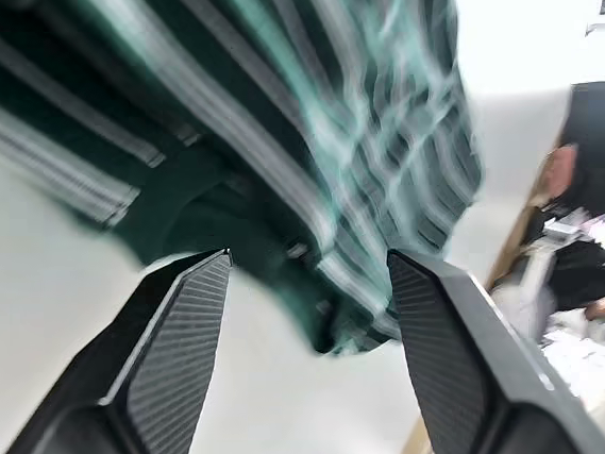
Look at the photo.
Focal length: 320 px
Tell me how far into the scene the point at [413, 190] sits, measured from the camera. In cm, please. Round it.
~24 cm
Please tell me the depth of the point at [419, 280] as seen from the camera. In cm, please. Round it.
~7 cm
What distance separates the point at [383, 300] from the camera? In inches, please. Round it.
~9 in
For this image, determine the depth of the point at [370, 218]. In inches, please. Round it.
~8 in
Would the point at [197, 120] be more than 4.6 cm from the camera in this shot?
yes
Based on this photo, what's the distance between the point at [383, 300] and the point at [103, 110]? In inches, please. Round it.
~8 in
